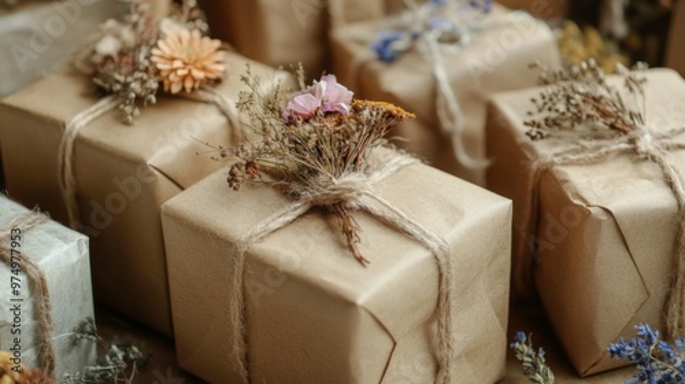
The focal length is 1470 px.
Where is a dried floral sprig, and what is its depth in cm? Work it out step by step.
Location: (311, 140)
Opposite edges: (234, 148), (385, 144)
Apparent size = √((385 − 234)² + (148 − 144)²) = 151 px
Real size ≈ 7.8 cm
Distance from the camera = focal length × real size / apparent size = 1470 × 7.8 / 151 = 75.9 cm
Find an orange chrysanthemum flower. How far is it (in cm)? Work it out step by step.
Location: (187, 59)
Opposite edges: (152, 62), (222, 58)
Apparent size = √((222 − 152)² + (62 − 58)²) = 70 px
Real size ≈ 4.0 cm
Distance from the camera = focal length × real size / apparent size = 1470 × 4.0 / 70 = 84.0 cm
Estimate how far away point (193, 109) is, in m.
0.837
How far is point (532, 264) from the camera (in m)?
0.854
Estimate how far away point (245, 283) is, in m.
0.748
